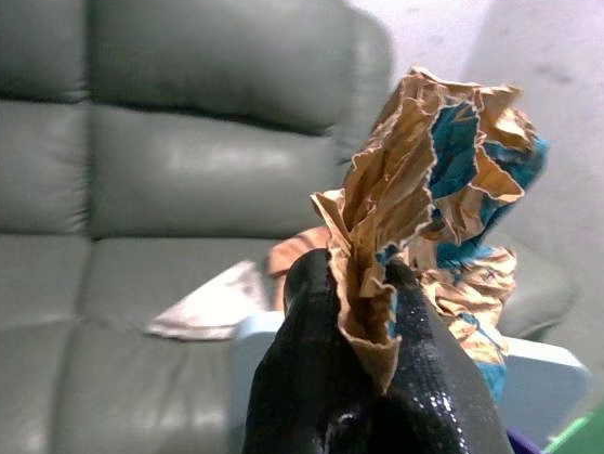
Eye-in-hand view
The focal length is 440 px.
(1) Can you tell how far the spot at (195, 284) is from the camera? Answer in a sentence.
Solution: Judging by eye, the spot at (195, 284) is 756 mm from the camera.
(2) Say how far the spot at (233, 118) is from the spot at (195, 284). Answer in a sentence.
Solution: The spot at (233, 118) and the spot at (195, 284) sit about 384 mm from each other.
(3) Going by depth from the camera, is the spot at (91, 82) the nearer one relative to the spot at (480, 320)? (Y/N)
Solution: N
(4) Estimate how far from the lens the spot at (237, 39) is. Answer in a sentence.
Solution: The distance from the camera to the spot at (237, 39) comes out to 872 mm.
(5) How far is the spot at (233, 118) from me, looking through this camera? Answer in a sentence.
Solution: The spot at (233, 118) sits 951 mm from the camera.
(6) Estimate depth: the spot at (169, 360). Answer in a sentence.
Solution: The estimated depth of the spot at (169, 360) from the camera is 594 mm.
